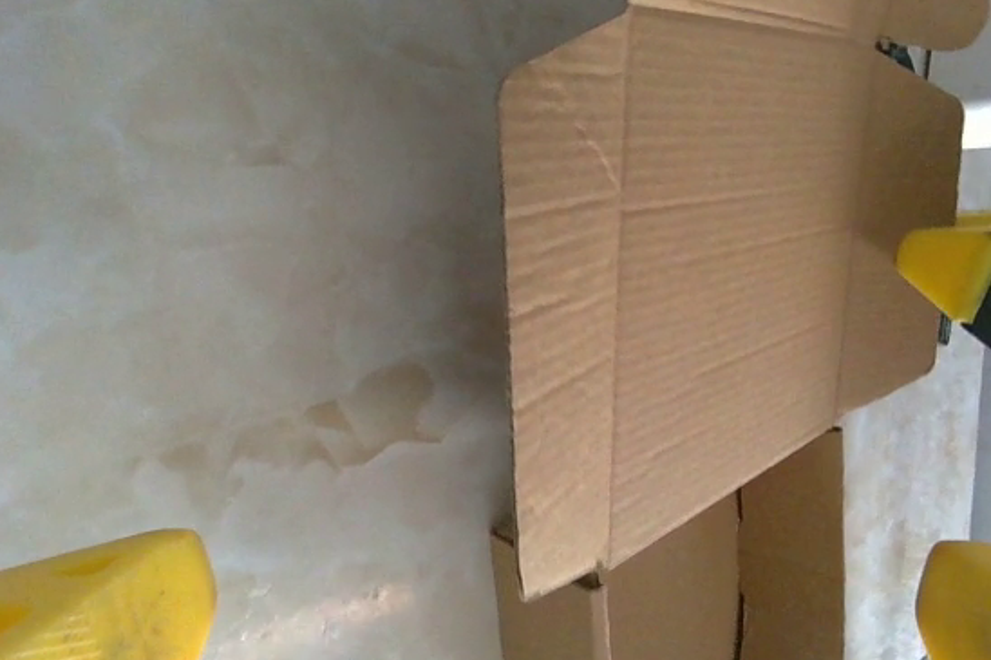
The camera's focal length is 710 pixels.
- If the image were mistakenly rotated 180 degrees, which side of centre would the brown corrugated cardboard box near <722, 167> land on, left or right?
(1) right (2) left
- 2
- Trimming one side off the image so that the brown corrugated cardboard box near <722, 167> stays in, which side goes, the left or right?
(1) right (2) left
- 2
